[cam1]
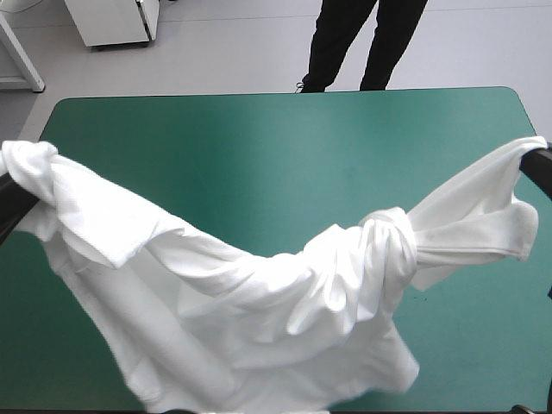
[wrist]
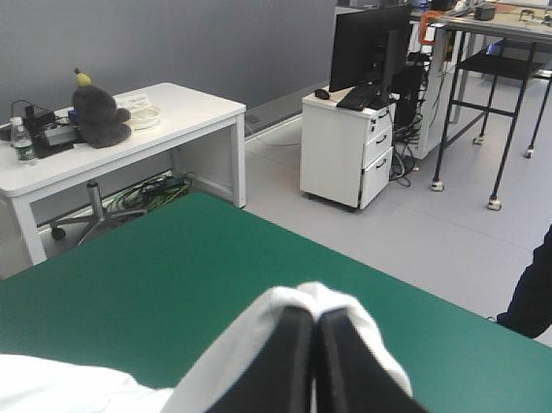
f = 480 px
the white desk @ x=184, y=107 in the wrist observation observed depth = 233 centimetres
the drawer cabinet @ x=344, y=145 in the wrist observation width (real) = 54 centimetres
